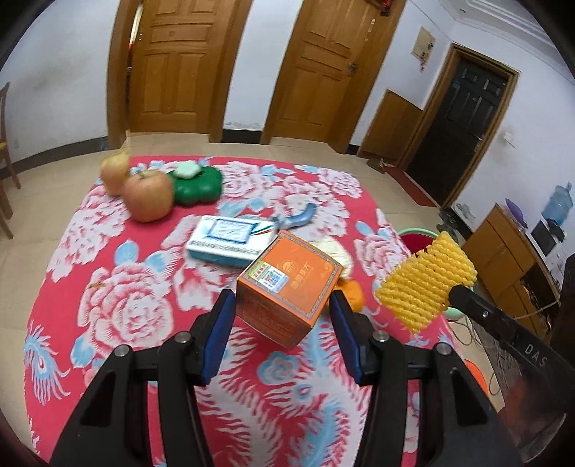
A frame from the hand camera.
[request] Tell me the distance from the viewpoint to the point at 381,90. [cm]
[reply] ~174.5 centimetres
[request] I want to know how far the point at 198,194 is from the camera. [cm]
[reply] ~28.9 centimetres
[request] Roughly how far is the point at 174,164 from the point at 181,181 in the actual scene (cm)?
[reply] ~11.3 centimetres
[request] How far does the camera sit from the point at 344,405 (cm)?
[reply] ~15.8 centimetres
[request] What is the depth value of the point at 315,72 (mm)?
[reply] ~1650 millimetres
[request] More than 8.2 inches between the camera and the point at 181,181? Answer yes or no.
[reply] yes
